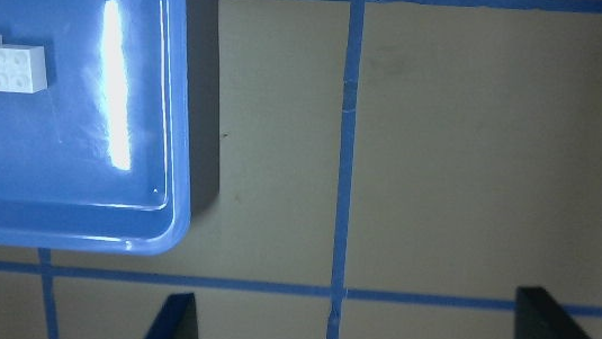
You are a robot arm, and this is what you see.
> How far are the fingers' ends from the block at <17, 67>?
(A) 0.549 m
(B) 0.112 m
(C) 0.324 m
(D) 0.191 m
(C) 0.324 m
